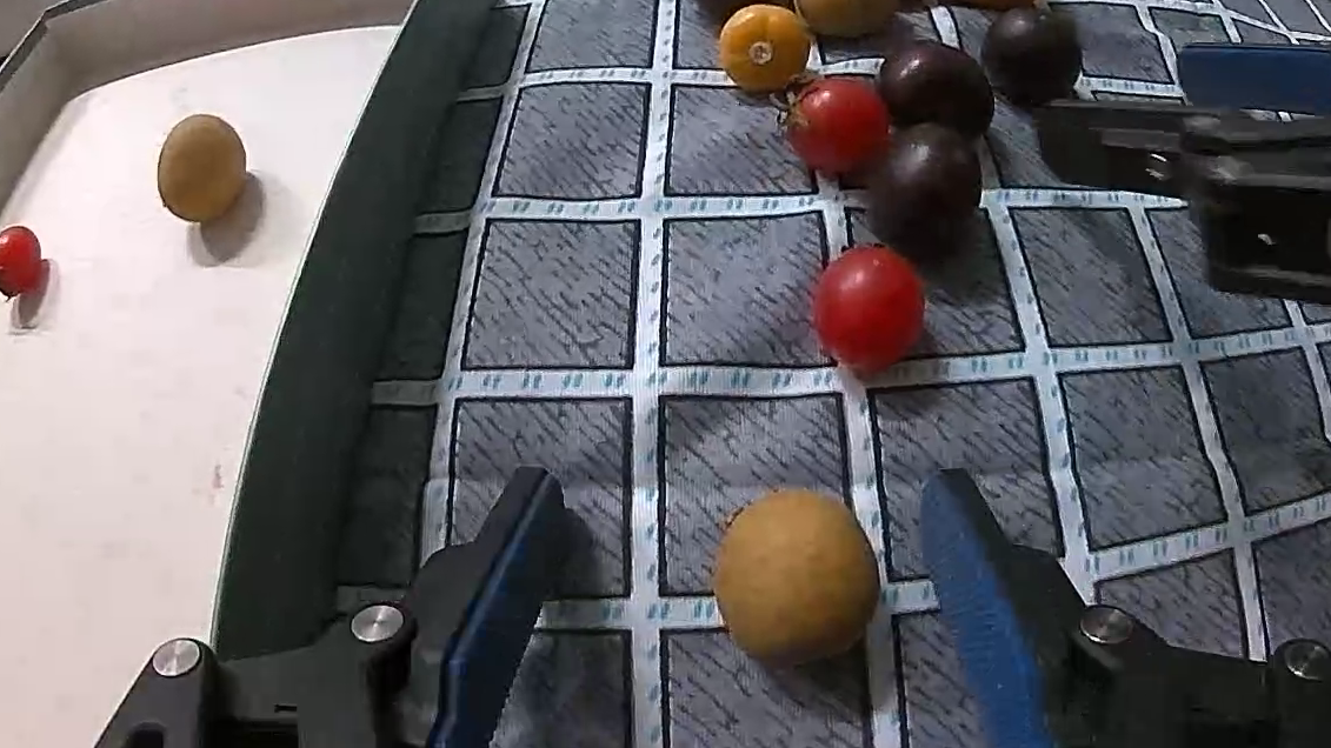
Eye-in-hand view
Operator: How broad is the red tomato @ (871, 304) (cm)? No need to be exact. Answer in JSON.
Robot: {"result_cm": 2}
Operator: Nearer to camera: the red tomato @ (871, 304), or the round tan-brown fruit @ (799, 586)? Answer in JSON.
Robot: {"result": "round tan-brown fruit"}
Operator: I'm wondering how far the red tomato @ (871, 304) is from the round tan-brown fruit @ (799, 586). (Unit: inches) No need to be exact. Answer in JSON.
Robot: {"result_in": 2}
